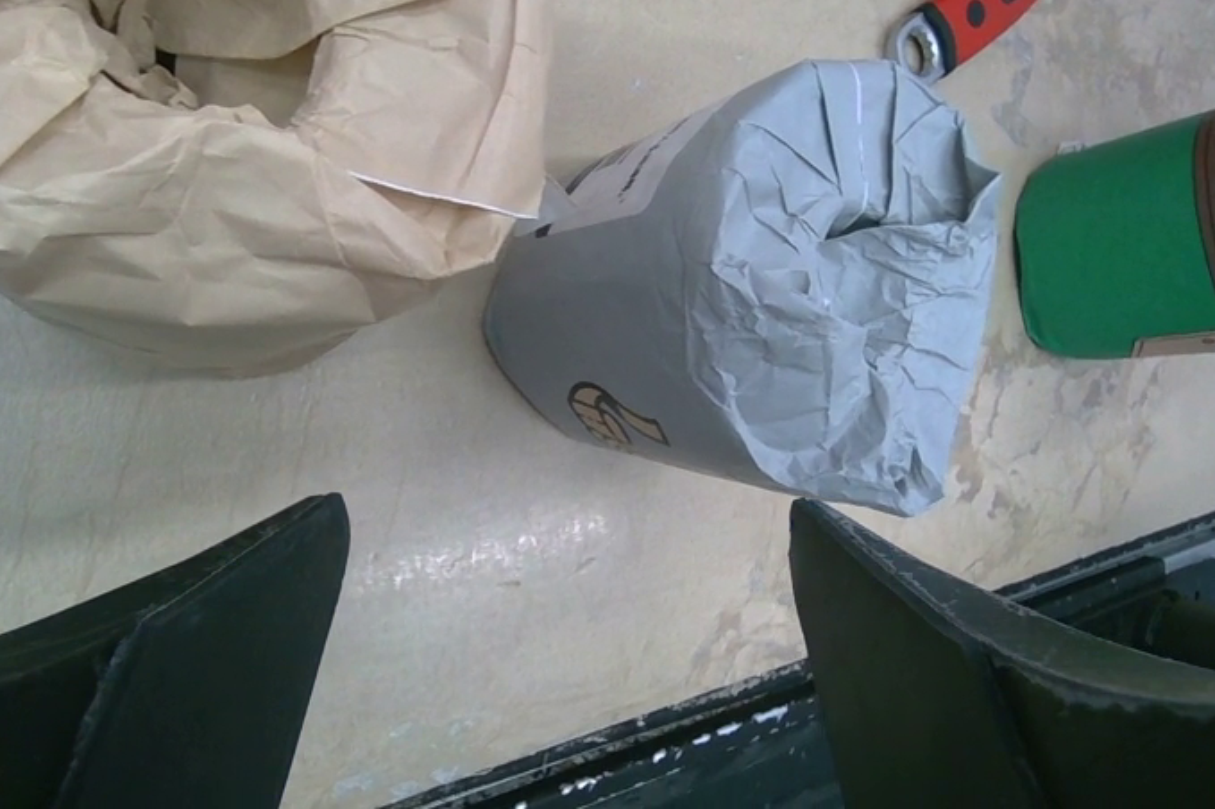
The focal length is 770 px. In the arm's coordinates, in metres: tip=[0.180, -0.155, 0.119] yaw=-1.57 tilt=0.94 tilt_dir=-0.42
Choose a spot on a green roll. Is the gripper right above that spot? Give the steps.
Green roll: at (1117, 289)
Where the gripper would land: (402, 453)
Gap right in the image ~ 0.331 m
Gap up in the image ~ 0.070 m
Image right, in the arm's axes = (cos(yaw), sin(yaw)) = (cos(-1.57), sin(-1.57)) = (0.001, -1.000)
Image up, in the arm's axes = (-sin(yaw), cos(yaw)) = (1.000, 0.001)
Move = gap right * image right + gap up * image up = 0.331 * (0.001, -1.000) + 0.070 * (1.000, 0.001) = (0.070, -0.331) m
Target = tip + move = (0.180, -0.155) + (0.070, -0.331) = (0.250, -0.486) m
Length of the move = sqrt(0.070**2 + (-0.331)**2) = 0.338 m
Lined up (within 0.02 m)? 0.338 >= 0.02, so no
